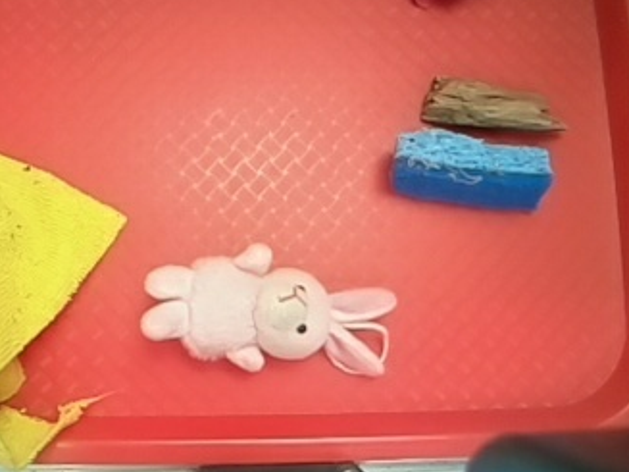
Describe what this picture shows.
A pale pink plush bunny, a blue sponge, a brown piece that looks like wood, and a ragged yellow cloth lie on a red tray.

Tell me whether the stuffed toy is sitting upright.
No, it's lying down.

Give me the range from the camera to the brown wood chip seen at (x=489, y=103). Answer in a sentence.
Along the camera's viewing axis, the brown wood chip seen at (x=489, y=103) is 30.5 cm out.

The spot at pixel (x=524, y=390) — depth? Answer in a sentence.
In this image, the depth of the spot at pixel (x=524, y=390) is roughly 29.7 cm.

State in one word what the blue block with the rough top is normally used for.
Cleaning

The tray seen at (x=222, y=33) is how far from the camera? Answer in a sentence.
The camera depth at the tray seen at (x=222, y=33) is 29.7 cm.

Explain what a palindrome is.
A palindrome is a word or phrase that reads the same forwards and backwards, such as "level".

